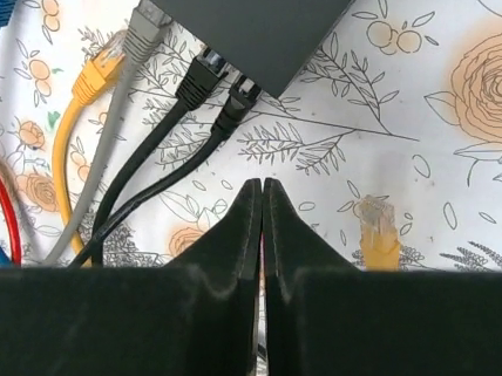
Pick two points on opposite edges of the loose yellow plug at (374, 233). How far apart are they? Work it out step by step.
Physical span ≈ 1.5 cm
Endpoints: (361, 235), (396, 230)
Span in pixels = √((396 - 361)² + (235 - 230)²) = 35 px
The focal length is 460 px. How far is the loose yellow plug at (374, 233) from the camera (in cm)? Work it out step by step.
Depth = focal length × physical span / span in pixels = 460 × 1.5 / 35 = 19.7 cm
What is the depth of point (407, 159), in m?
0.181
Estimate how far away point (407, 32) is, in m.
0.160
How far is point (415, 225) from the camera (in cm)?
19.2
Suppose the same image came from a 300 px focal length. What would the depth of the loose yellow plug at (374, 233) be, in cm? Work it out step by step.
Depth = focal length × physical span / span in pixels = 300 × 1.5 / 35 = 12.9 cm
